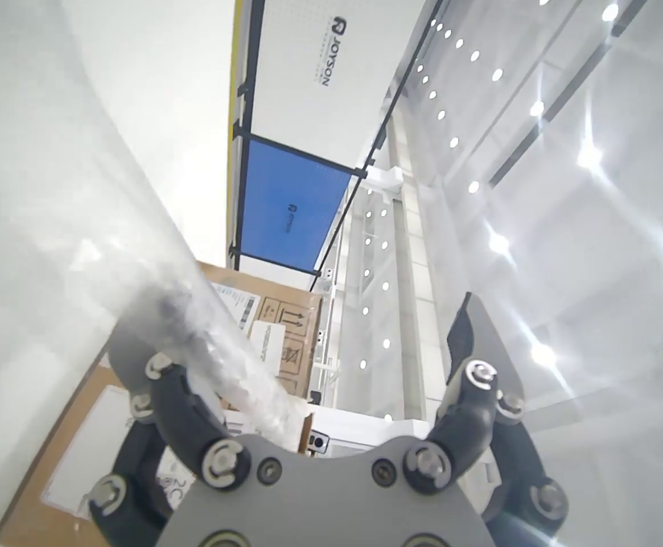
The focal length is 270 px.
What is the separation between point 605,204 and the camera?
12.127 feet

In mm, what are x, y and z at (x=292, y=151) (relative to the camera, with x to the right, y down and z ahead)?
(-327, -1031, 2301)

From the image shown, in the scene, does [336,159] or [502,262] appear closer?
[336,159]

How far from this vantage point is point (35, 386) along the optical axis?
141mm

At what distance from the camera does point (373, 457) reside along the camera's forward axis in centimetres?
6.2

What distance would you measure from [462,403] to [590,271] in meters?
5.15

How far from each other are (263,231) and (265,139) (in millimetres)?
960

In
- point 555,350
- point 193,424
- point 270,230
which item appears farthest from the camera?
point 555,350

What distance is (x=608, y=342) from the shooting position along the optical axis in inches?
135.29

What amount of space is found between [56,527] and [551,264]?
5.50 metres

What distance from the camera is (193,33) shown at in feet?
0.64

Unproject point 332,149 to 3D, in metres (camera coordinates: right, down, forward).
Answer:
(0.010, -1.030, 2.278)

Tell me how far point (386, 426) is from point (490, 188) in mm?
5227

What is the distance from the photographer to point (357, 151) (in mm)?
2264

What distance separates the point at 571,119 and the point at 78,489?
6.39 metres

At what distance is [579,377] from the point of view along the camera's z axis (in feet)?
11.96

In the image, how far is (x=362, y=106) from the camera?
2.02 meters

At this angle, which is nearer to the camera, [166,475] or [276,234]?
[166,475]

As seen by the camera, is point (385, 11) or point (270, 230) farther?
point (270, 230)

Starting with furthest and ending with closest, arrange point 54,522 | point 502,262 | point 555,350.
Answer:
point 502,262
point 555,350
point 54,522

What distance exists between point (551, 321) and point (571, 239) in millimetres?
1303

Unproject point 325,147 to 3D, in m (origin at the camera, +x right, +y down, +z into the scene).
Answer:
(-0.047, -1.046, 2.271)

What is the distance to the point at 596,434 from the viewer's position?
3240mm
